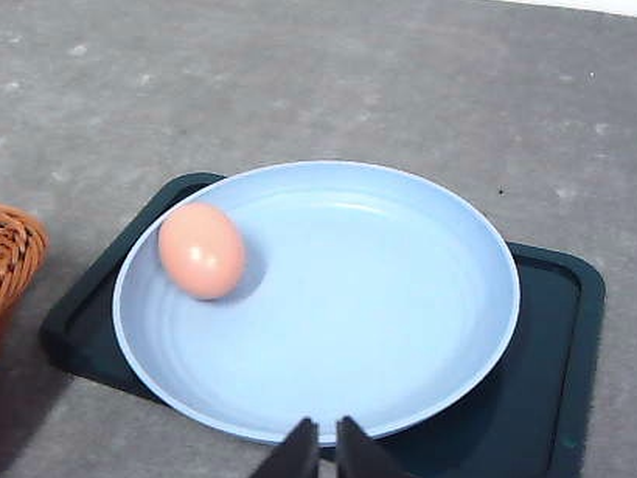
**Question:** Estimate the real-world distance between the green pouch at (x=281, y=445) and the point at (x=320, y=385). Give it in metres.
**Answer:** I can't answer that: there isn't a green pouch in the photo.

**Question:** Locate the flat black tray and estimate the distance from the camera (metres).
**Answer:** (x=529, y=412), 0.321 meters

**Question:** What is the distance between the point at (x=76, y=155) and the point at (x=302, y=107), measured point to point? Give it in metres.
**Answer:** 0.167 meters

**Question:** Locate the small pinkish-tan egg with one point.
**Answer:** (x=201, y=250)

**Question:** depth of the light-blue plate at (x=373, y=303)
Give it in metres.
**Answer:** Its depth is about 0.369 meters.

